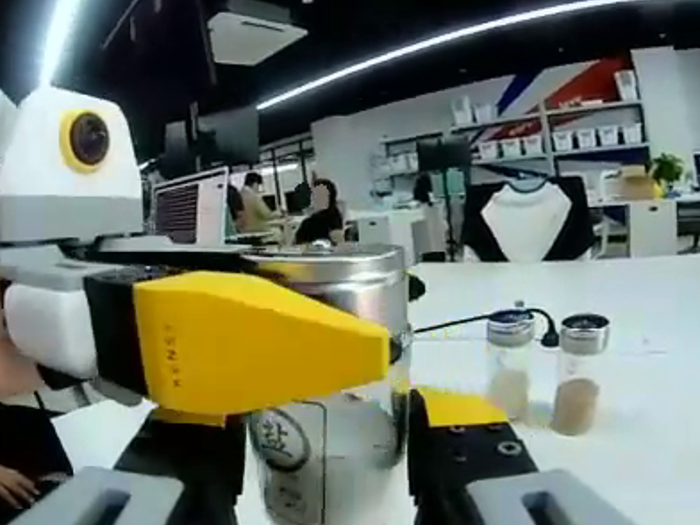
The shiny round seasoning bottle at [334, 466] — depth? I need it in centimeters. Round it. 9 cm.
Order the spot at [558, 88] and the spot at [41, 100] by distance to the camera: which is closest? The spot at [41, 100].
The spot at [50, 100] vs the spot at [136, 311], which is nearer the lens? The spot at [136, 311].
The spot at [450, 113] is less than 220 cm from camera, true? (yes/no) No.
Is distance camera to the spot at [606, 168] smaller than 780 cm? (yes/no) Yes.
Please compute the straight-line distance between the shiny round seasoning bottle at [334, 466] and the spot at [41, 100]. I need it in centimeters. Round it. 16 cm.
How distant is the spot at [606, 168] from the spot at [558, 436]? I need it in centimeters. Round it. 479 cm.
